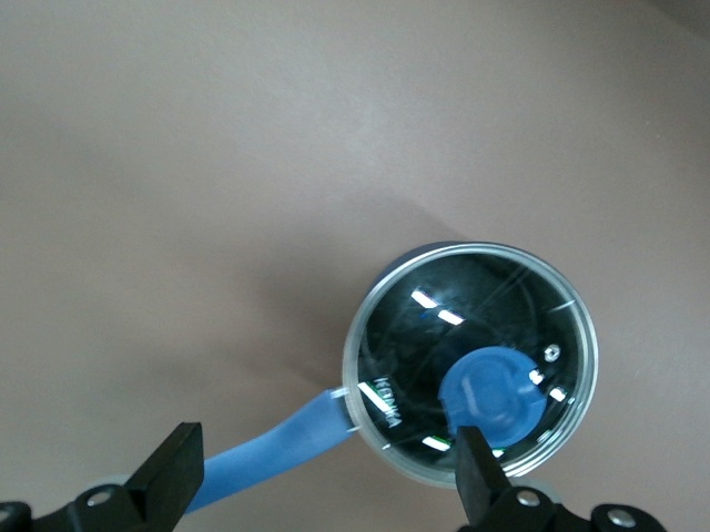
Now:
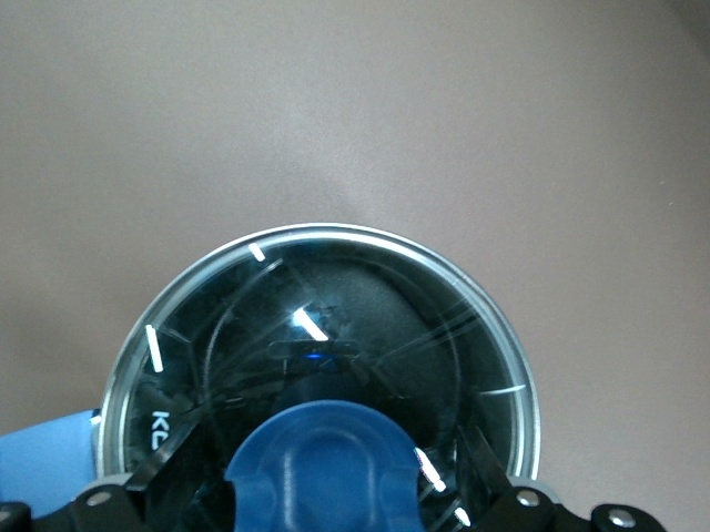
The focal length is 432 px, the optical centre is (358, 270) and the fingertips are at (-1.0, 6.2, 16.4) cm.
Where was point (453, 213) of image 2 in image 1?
[498, 195]
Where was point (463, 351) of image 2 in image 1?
[529, 287]
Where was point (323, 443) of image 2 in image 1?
[481, 369]
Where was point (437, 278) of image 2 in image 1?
[505, 258]
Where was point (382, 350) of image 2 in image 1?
[482, 305]
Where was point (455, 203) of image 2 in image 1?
[498, 188]
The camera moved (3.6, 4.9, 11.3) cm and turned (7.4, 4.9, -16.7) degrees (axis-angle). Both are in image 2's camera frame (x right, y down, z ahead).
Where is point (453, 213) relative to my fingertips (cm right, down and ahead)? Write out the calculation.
In image 1: (498, 195)
Lens distortion: small
Without the rotation = (498, 195) rotated by (-7.4, -4.9, 16.7) degrees = (465, 288)
Parallax in y = 288 - 213 = 75 px
Pixels from centre = 288 - 270 = 18 px
Depth = (focal length · move down - pixels from centre · move ahead) / parallax = (432 · 4.9 - 18 · 11.3) / 75 = (2116.8 - 203.4) / 75 = 1913.4 / 75 = 25.5 cm
Right of the camera = (x - centre x) · depth / focal length = (453 - 358) · 25.5 / 432 = 5.6 cm
Down from the camera = (y - centre y) · depth / focal length = (213 - 270) · 25.5 / 432 = -3.4 cm
From the fingertips = (right, down, depth) - fingertips = (5.6, -3.4, 25.5) - (-1.0, 6.2, 16.4) = (6.6, -9.6, 9.1) cm
Between the fingers? no
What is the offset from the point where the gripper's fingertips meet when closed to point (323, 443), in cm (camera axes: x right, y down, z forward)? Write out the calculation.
In image 1: (481, 369)
Lens distortion: small
Without the rotation = (481, 369) rotated by (-7.4, -4.9, 16.7) degrees = (404, 454)
Parallax in x = 404 - 323 = 81 px
Pixels from centre = 404 - 358 = 46 px
Depth = (focal length · move right - pixels from centre · move ahead) / parallax = (432 · 3.6 - 46 · 11.3) / 81 = (1555.2 - 519.8) / 81 = 1035.4 / 81 = 12.8 cm
Right of the camera = (x - centre x) · depth / focal length = (323 - 358) · 12.8 / 432 = -1.0 cm
Down from the camera = (y - centre y) · depth / focal length = (443 - 270) · 12.8 / 432 = 5.1 cm
From the fingertips = (right, down, depth) - fingertips = (-1.0, 5.1, 12.8) - (-1.0, 6.2, 16.4) = (0.0, -1.1, -3.6) cm
Between the fingers? maybe
